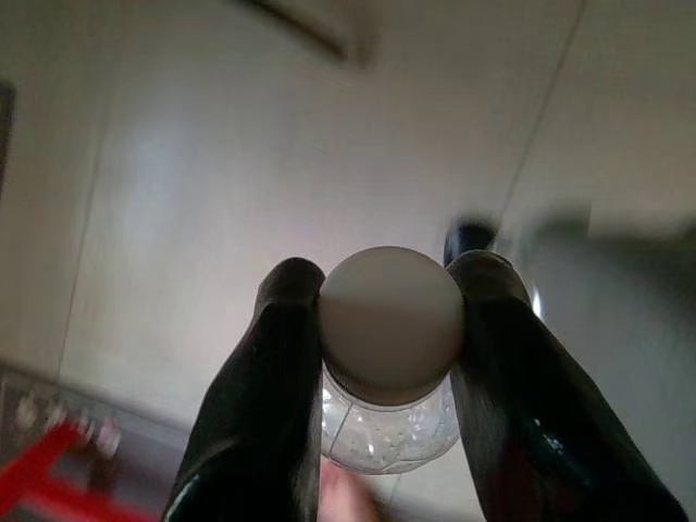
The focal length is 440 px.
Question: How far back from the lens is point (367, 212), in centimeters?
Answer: 60.7

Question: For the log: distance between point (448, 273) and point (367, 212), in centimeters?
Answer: 52.4

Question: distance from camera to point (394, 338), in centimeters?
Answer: 7.9

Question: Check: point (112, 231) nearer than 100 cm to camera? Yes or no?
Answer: Yes.

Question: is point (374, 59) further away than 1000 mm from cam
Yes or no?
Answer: No.

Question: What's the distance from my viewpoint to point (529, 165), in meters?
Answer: 0.561

